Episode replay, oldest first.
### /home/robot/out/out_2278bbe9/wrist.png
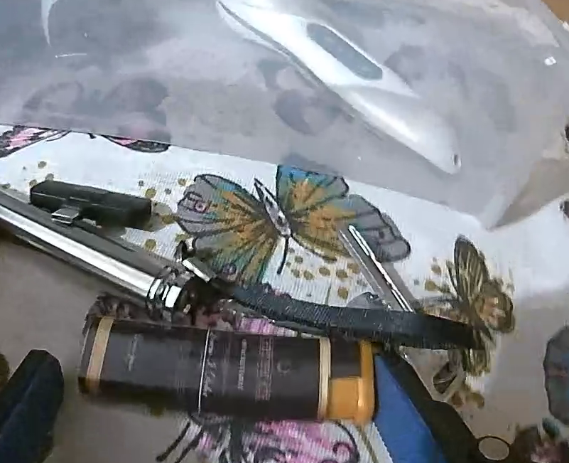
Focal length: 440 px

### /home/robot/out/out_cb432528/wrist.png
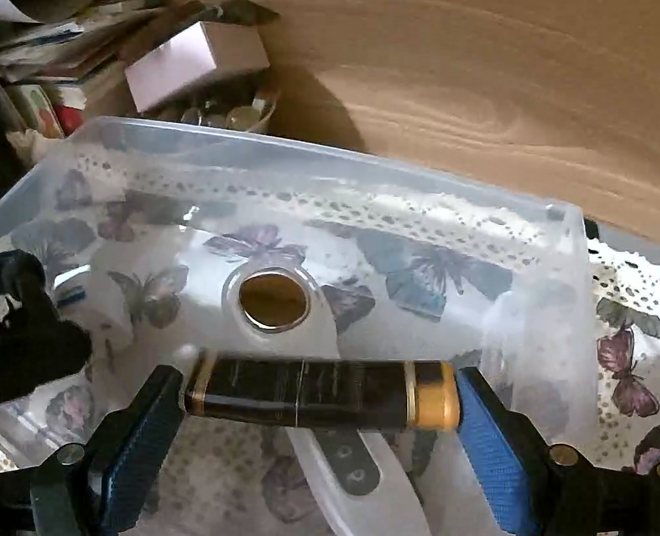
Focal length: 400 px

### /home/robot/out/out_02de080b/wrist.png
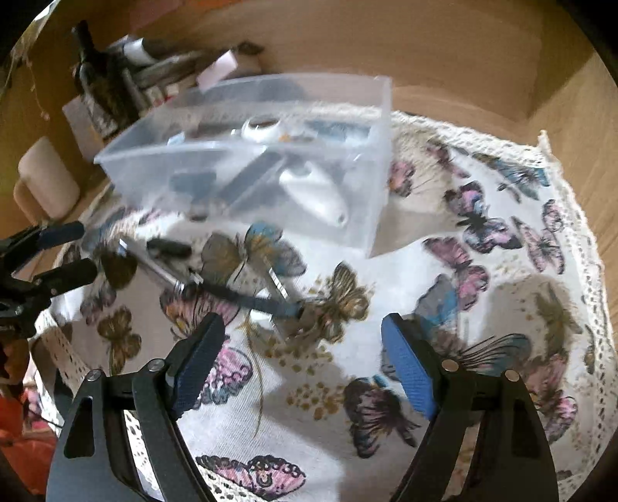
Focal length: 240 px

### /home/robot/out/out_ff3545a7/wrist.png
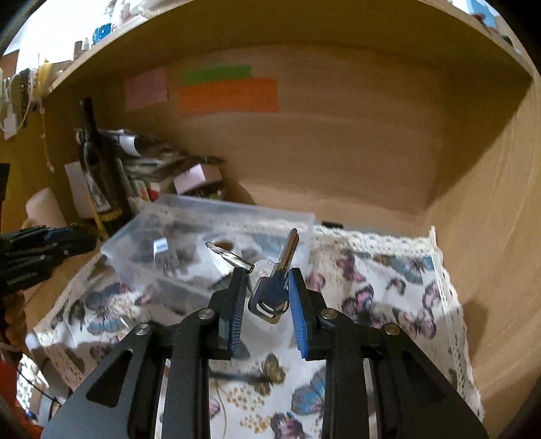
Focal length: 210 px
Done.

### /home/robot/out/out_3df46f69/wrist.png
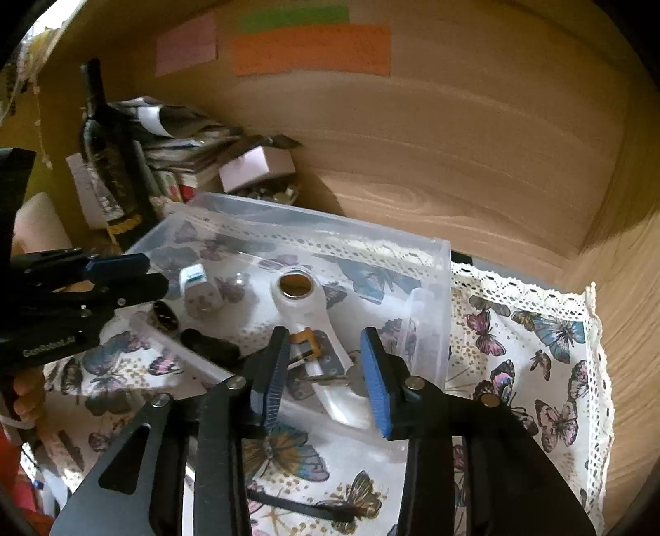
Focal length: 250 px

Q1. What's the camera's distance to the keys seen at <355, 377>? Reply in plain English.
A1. Its depth is about 16.6 centimetres.

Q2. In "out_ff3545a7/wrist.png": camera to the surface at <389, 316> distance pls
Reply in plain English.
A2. Approximately 21.5 centimetres.

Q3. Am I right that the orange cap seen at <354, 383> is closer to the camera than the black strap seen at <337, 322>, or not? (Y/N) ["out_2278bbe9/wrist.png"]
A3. Y

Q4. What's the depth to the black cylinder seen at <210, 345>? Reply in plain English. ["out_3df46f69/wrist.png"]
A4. I'd say 18.1 centimetres.

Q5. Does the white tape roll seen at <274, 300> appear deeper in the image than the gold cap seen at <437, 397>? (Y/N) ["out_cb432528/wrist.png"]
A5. Y

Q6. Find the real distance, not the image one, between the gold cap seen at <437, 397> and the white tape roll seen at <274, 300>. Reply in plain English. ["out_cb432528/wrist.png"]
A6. ~7.7 centimetres

